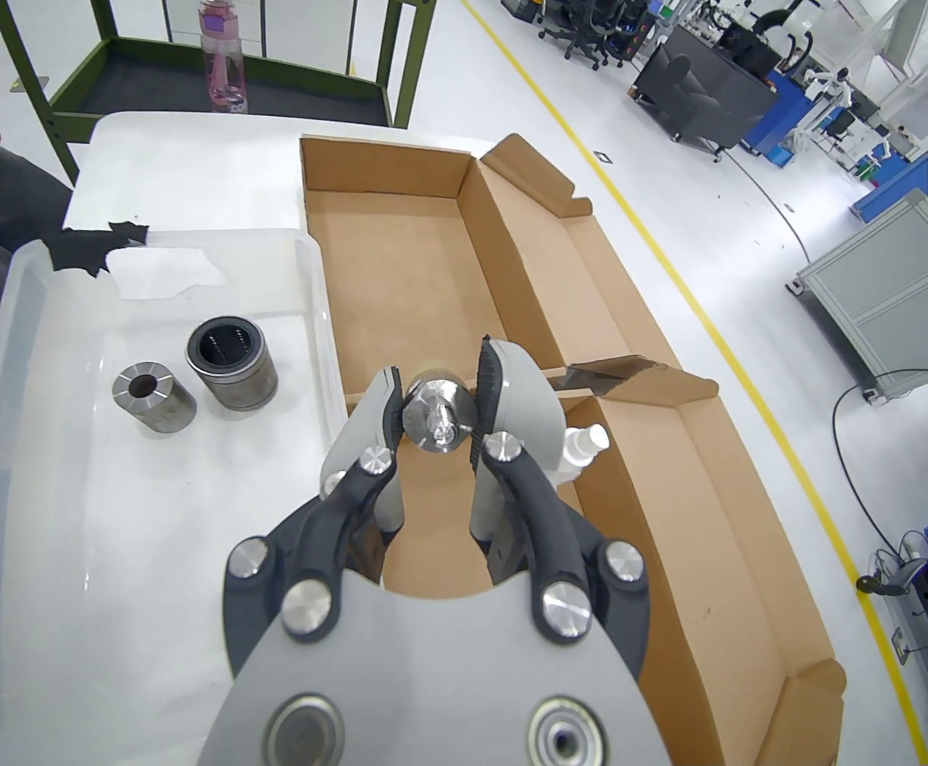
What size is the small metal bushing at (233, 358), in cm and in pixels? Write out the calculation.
True span ≈ 7.9 cm
Endpoints: (205, 322), (267, 401)
Span in pixels = sqrt((267 - 205)^2 + (401 - 322)^2) = 100 px
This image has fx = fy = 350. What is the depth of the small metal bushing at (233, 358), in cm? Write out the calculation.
Depth = focal length * true span / span in pixels = 350 * 7.9 / 100 = 27.6 cm
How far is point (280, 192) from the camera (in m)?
0.423
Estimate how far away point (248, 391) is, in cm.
26.7
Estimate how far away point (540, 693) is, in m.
0.048
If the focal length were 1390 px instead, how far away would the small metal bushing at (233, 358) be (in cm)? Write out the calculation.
Depth = focal length * true span / span in pixels = 1390 * 7.9 / 100 = 109.8 cm
